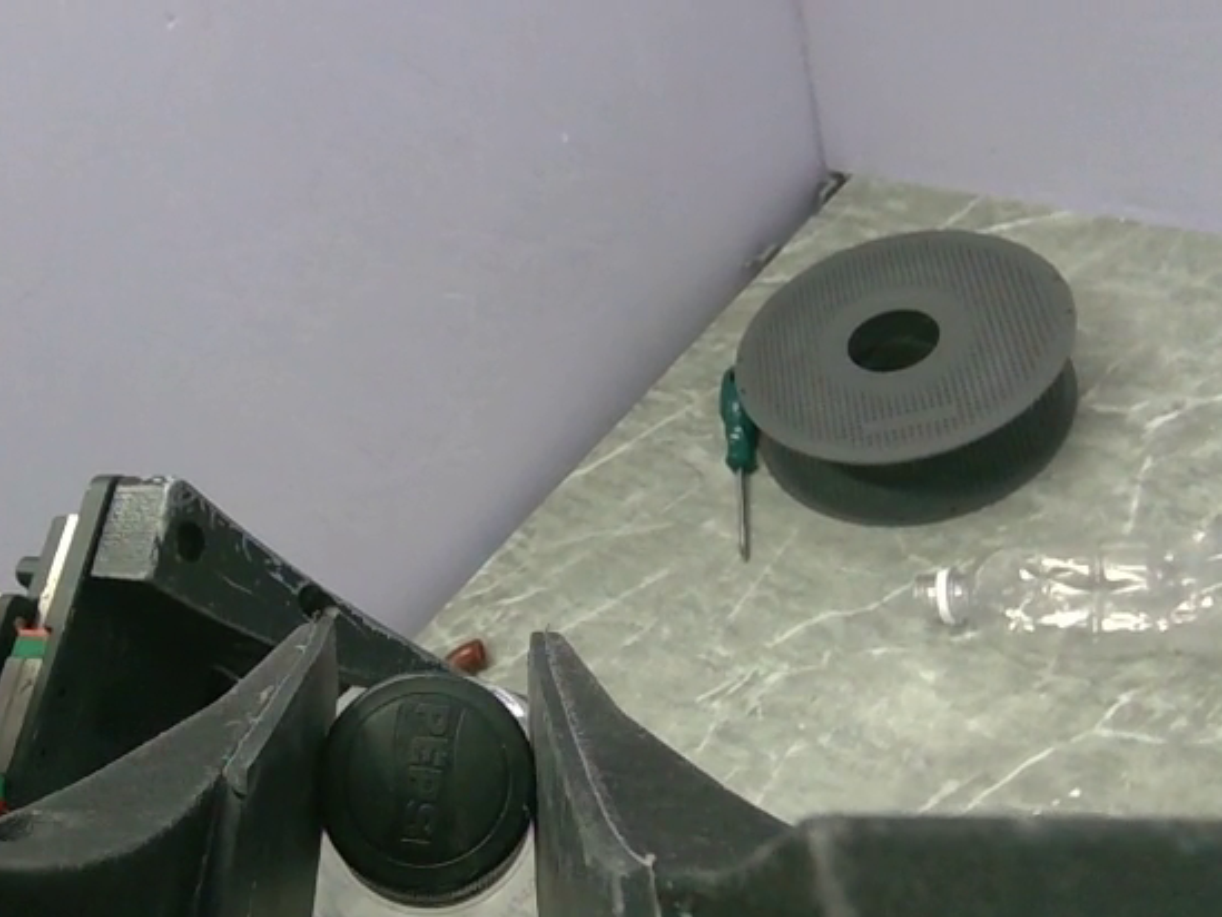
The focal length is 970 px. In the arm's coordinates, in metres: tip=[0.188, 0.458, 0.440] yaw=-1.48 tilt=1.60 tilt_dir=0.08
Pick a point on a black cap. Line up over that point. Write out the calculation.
Black cap: pixel (428, 795)
Spot straight below the gripper: below the image
Gap right in the image ≈ 0.005 m
Gap up in the image ≈ -0.029 m, after correcting for the viewing angle (in raw pixels, the point is above the landing spot)
Image right, in the arm's axes = (cos(yaw), sin(yaw)) = (cos(-1.48), sin(-1.48)) = (0.091, -0.996)
Image up, in the arm's axes = (-sin(yaw), cos(yaw)) = (0.996, 0.091)
Move = gap right × image right + gap up × image up = 0.005 × (0.091, -0.996) + (-0.029) × (0.996, 0.091) = (-0.028, -0.008) m
New position = tip + move = (0.188, 0.458) + (-0.028, -0.008) = (0.160, 0.450) m
Length of the move = √((-0.028)² + (-0.008)²) = 0.029 m
Already lined up (within 0.02 m)? 0.029 ≥ 0.02, so no
